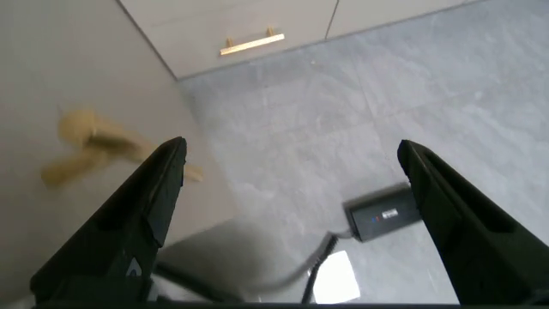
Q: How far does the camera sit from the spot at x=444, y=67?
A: 867 mm.
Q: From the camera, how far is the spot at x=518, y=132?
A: 823 mm.
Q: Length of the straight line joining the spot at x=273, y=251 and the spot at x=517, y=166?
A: 748 mm.
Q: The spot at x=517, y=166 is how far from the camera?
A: 805 mm.
